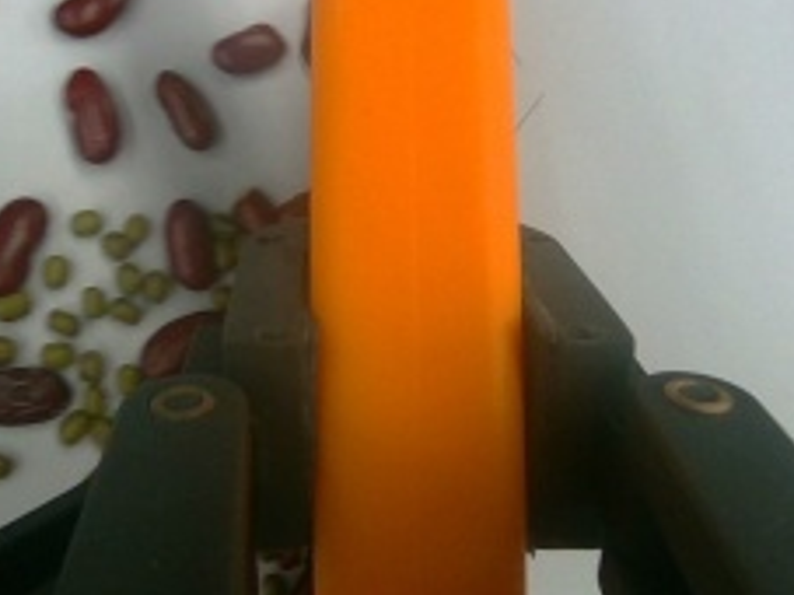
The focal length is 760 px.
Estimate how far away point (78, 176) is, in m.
0.127
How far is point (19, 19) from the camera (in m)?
0.127
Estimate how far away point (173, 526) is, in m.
0.049
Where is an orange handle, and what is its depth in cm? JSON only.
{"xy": [417, 491], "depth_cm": 6.2}
